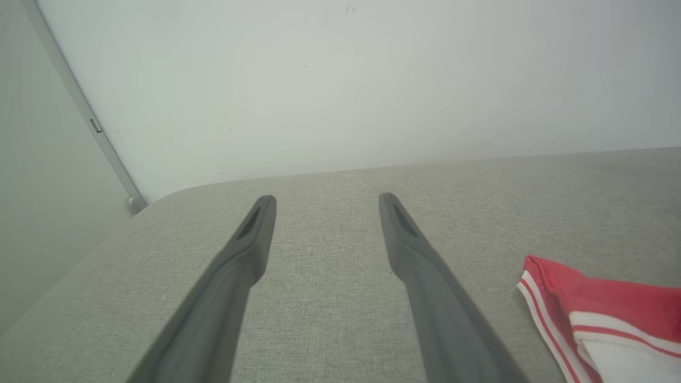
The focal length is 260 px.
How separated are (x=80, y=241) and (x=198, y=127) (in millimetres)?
398

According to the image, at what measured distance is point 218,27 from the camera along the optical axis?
0.524m

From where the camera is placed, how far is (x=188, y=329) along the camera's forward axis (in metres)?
0.058

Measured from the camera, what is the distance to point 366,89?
560 mm

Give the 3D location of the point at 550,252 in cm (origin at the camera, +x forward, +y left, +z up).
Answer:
(23.1, -19.3, -6.4)

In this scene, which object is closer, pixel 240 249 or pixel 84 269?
pixel 240 249

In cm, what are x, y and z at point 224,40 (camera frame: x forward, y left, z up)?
(53.5, 24.2, 29.9)

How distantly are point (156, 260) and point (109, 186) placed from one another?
1.844 ft

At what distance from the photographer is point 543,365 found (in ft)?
0.521

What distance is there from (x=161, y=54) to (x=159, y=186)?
14.82 inches

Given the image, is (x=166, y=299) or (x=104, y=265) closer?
(x=166, y=299)

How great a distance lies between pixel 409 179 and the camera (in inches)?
15.32

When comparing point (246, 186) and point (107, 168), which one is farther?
point (107, 168)

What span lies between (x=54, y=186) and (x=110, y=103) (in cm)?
23.3

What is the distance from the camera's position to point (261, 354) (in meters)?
0.189

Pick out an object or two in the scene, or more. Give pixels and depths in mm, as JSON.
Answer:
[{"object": "pale wall", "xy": [340, 80], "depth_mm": 555}]

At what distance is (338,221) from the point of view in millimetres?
314

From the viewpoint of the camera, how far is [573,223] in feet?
0.845
